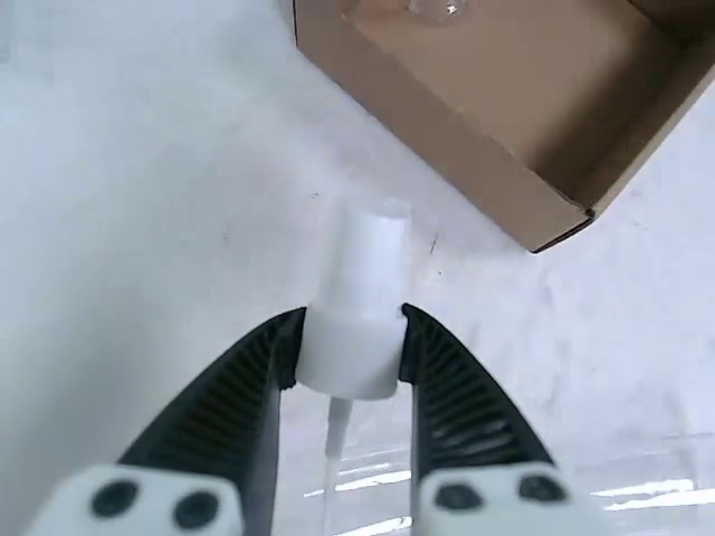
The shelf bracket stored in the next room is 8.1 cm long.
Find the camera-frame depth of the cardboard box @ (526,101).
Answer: 274 millimeters
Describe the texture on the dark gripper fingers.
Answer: Parallel ridges
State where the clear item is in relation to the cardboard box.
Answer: The clear item is in the cardboard box.
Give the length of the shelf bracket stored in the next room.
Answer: 8.1 cm
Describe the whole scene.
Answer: A gripper with two dark fingers holds a white, rounded object with a thin white piece extending from its lower end. Below it is a pale surface with a few small marks, and an open brown cardboard box with a clear item in it sits at the upper right.
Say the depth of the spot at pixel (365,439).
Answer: 212 millimeters
